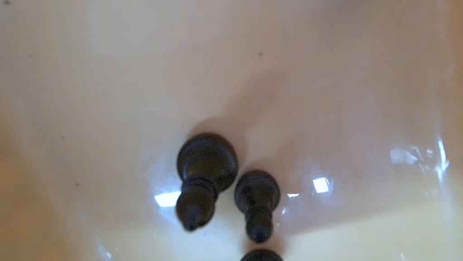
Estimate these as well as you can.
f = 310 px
what's the real distance the black pawn at x=255, y=194 to the tiny black plastic chessman at x=207, y=163
Use inches. Return JSON.
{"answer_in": 0.8}
The black pawn at x=255, y=194 length, in inches? Return JSON.
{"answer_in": 0.9}
In this picture, how far from the camera is the tiny black plastic chessman at x=207, y=163, in inches? Return JSON.
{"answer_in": 3.6}
